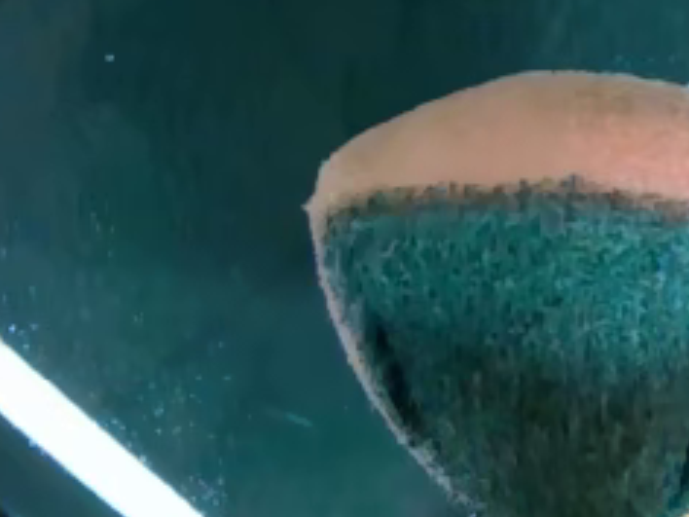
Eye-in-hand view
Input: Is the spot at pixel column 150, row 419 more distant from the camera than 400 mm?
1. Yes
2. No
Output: 2. No
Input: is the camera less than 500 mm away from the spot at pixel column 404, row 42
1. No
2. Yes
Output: 2. Yes
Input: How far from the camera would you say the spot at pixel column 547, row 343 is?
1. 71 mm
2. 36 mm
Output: 1. 71 mm
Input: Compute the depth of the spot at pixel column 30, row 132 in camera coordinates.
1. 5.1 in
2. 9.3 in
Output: 2. 9.3 in
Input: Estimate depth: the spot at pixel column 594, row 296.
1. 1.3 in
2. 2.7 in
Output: 2. 2.7 in
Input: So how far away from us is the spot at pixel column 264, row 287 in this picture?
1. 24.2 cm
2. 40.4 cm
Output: 1. 24.2 cm
